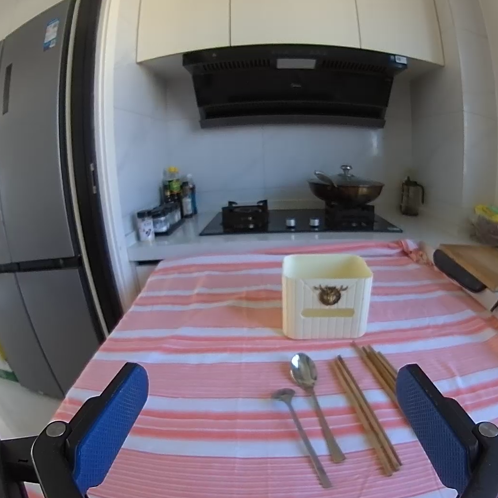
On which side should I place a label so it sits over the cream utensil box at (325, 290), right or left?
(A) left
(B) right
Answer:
(B) right
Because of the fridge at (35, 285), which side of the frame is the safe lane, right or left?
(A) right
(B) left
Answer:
(A) right
